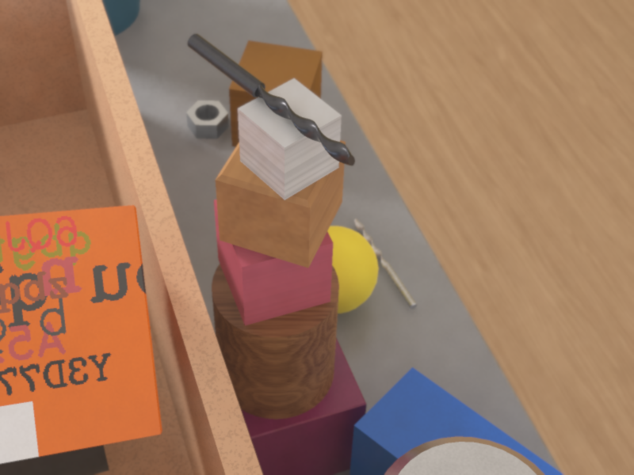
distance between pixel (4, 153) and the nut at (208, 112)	10.8 cm
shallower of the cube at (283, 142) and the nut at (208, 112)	the cube
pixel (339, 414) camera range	39.6 cm
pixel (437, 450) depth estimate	28.7 cm
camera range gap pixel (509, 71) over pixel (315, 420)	133.1 cm
